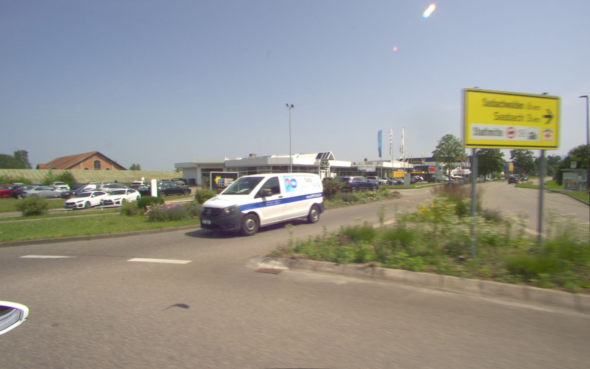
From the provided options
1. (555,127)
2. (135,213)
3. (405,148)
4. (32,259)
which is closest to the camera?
(555,127)

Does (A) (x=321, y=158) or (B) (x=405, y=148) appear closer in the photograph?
(B) (x=405, y=148)

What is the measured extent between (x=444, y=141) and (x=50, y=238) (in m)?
77.3

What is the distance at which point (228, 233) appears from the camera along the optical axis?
9.75 meters

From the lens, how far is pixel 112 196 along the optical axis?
26715mm

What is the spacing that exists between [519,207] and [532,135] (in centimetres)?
1389

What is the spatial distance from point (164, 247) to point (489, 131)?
7587 mm

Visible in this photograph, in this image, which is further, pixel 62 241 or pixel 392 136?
pixel 392 136

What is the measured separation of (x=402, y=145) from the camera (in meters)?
40.8

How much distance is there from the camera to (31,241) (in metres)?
8.65

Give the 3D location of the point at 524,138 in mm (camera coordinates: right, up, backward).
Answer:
(4260, 921, -5621)

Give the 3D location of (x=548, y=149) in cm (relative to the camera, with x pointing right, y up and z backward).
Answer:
(491, 76, -585)

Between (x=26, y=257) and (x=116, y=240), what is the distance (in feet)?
7.25

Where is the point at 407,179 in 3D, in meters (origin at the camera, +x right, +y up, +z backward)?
(17.96, 1.62, -48.45)

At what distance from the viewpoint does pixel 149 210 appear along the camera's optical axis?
14464mm

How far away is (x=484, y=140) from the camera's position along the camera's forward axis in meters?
5.33

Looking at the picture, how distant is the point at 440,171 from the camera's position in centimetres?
6603

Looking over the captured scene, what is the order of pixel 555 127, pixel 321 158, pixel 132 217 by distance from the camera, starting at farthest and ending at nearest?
pixel 321 158 → pixel 132 217 → pixel 555 127

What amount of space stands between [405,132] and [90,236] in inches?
1556

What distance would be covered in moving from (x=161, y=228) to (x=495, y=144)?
9.85 metres

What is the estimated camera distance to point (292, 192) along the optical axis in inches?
418

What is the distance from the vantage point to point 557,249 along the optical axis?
17.3 ft

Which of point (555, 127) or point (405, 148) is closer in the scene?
point (555, 127)
